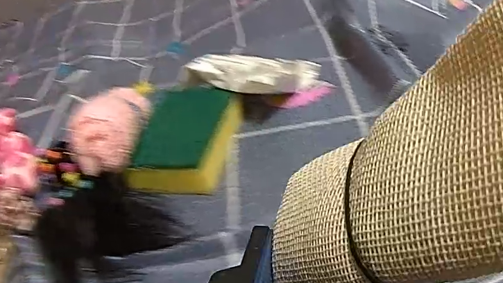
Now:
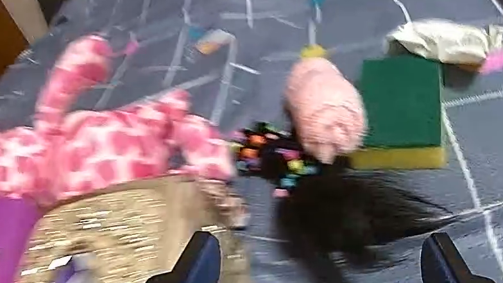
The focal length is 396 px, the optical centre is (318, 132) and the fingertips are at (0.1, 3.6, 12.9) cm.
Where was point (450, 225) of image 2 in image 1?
[185, 244]
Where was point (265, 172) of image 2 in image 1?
[57, 185]
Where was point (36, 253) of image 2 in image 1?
out of view
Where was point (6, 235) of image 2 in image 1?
out of view
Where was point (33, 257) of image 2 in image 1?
out of view
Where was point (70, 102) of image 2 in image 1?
out of view
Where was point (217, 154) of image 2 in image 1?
[21, 166]
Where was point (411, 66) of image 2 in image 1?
[203, 95]
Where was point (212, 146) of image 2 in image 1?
[19, 158]
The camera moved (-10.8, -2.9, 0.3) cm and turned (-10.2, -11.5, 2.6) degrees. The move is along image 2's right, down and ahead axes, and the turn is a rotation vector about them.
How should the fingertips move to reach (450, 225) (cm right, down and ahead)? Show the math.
Match in image 1: (185, 244)
Lens distortion: too large to triangulate
Depth ≈ 22.7 cm
Right of the camera ≈ 8.0 cm
Down from the camera ≈ 5.7 cm
From the fingertips = (right, down, depth) − fingertips = (8.0, 5.7, 22.7) − (0.1, 3.6, 12.9) = (7.9, 2.1, 9.8) cm
Would closing now pinch that exact spot? no
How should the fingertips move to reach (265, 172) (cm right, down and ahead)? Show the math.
Match in image 1: (57, 185)
Lens distortion: too large to triangulate
Depth ≈ 28.8 cm
Right of the camera = (x − centre x) × depth ÷ focal length = (265 − 318) × 28.8 ÷ 396 = -3.9 cm
Down from the camera = (y − centre y) × depth ÷ focal length = (172 − 132) × 28.8 ÷ 396 = 2.9 cm
From the fingertips = (right, down, depth) − fingertips = (-3.9, 2.9, 28.8) − (0.1, 3.6, 12.9) = (-4.0, -0.7, 15.9) cm
Would closing now pinch that exact spot? no
